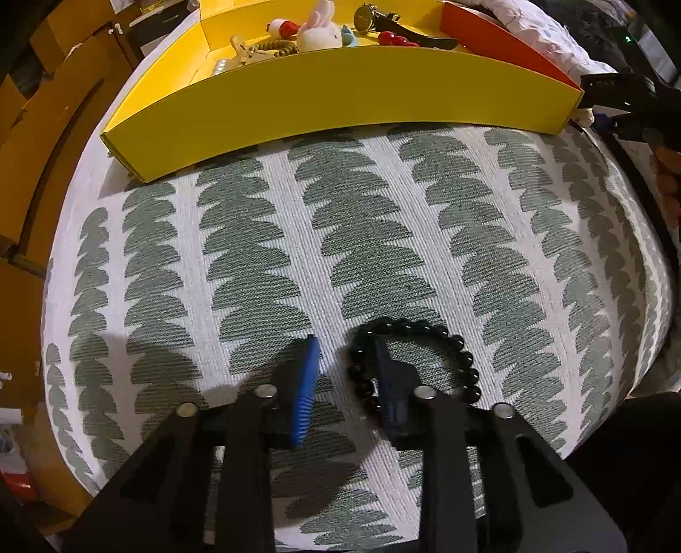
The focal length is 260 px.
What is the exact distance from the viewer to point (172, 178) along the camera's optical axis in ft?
0.468

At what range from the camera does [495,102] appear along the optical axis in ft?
0.394

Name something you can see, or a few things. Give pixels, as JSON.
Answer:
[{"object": "black bracelet", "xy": [417, 357]}]

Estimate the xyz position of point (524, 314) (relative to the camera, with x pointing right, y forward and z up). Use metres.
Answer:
(0.101, 0.120, -0.021)

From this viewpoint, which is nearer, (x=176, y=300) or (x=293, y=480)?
(x=293, y=480)

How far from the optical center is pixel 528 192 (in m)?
0.136

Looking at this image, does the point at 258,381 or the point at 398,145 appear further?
the point at 398,145

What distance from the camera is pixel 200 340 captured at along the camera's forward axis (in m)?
0.116

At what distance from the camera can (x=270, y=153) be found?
0.487 feet

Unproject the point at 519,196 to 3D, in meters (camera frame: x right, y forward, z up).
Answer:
(0.113, 0.136, 0.051)

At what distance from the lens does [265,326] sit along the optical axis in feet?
0.394

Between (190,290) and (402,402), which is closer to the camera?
(402,402)

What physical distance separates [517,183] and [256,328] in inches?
7.03

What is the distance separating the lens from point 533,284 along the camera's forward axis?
123 millimetres

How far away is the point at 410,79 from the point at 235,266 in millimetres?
138

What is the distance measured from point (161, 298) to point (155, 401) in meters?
0.056

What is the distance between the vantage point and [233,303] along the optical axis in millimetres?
123

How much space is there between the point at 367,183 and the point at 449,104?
0.075m
